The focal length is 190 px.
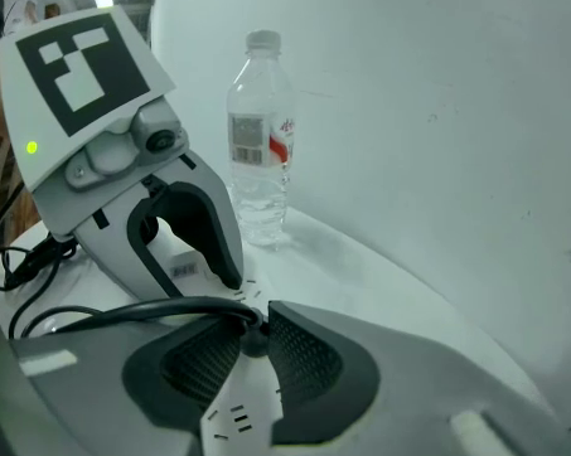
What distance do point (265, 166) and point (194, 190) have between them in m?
0.072

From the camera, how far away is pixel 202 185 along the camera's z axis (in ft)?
0.392

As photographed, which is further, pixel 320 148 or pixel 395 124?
pixel 320 148

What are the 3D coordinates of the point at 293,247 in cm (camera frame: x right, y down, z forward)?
(1.0, 2.4, 23.9)

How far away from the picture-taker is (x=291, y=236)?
257mm

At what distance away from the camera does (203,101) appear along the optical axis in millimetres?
564

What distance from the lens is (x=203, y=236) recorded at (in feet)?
0.440

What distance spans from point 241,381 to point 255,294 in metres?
0.065

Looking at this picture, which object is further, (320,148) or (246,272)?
(320,148)

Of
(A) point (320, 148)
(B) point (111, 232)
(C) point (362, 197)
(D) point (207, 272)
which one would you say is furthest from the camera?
(A) point (320, 148)

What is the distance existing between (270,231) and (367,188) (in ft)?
0.437

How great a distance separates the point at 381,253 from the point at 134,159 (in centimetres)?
27.3

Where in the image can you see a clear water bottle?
[260,142]

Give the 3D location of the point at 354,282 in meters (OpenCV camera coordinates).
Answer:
(0.076, 0.060, 0.205)

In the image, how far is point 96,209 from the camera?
6.5cm

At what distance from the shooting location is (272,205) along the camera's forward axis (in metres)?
0.196

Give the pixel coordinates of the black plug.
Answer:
(255, 344)

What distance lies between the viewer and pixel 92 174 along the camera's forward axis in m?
0.059

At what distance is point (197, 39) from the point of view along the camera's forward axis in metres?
0.453

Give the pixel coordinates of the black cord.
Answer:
(109, 313)
